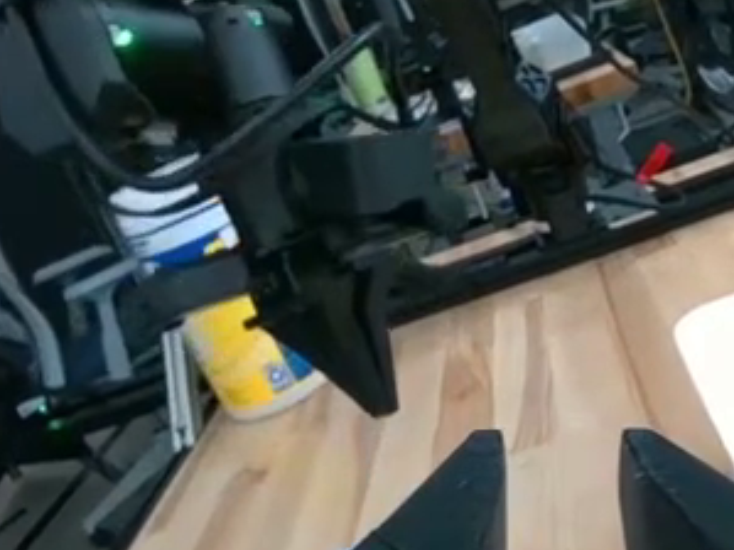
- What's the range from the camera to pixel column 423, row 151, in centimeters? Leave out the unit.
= 37
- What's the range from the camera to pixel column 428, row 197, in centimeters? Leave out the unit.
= 39
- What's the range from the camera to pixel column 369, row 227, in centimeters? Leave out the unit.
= 38
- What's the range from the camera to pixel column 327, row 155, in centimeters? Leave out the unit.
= 36
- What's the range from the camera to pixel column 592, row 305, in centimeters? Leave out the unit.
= 62
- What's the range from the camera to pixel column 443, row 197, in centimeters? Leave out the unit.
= 41
